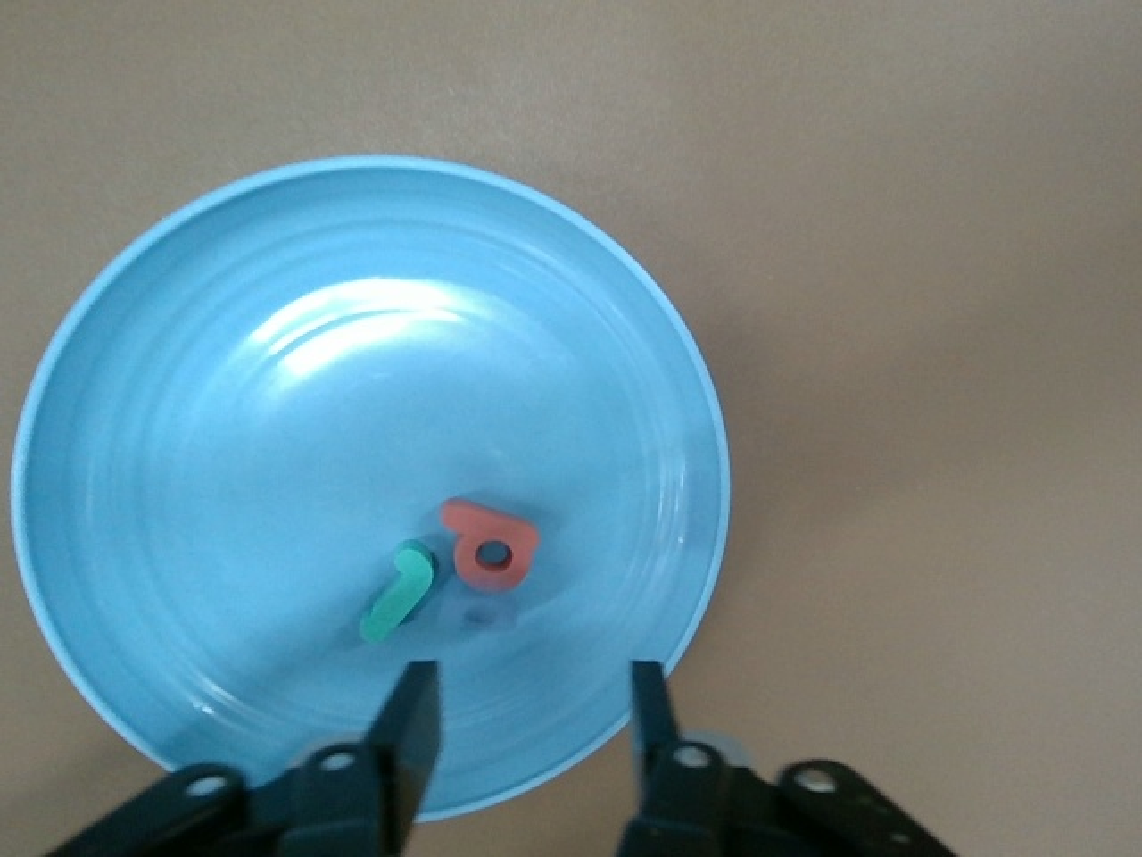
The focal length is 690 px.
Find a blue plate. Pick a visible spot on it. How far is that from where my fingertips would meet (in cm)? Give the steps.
Where the fingertips would meet: pixel (533, 697), depth ≈ 16.4 cm
Blue plate: pixel (216, 357), depth ≈ 19.7 cm
Forward = object depth − fingertip depth = 19.7 − 16.4 = 3.3 cm
Right of the fingertips ≈ -9.3 cm
Down from the fingertips ≈ -8.5 cm
Total distance = √(forward² + right² + down²) = √(3.3² + (-9.3)² + (-8.5)²) = 13.0 cm
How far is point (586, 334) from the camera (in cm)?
21.7
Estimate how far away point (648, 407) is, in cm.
22.2
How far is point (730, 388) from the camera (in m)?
0.241
